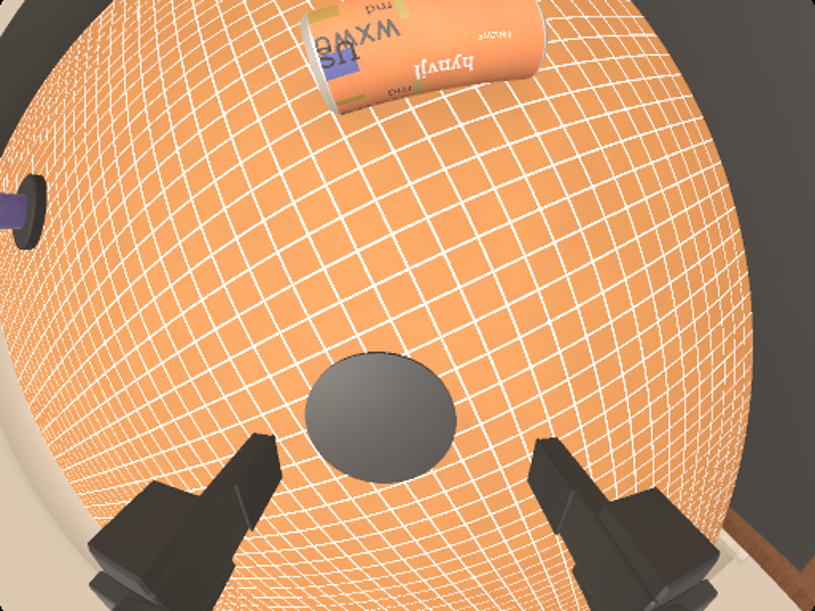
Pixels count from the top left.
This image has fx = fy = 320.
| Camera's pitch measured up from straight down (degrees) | 8 degrees |
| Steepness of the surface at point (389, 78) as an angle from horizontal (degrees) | 70 degrees |
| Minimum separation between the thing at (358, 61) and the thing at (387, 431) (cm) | 13.8 centimeters |
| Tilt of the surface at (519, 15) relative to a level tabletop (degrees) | 24 degrees |
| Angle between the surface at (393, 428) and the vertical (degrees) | 90 degrees |
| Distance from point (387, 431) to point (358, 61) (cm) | 20.9 centimeters |
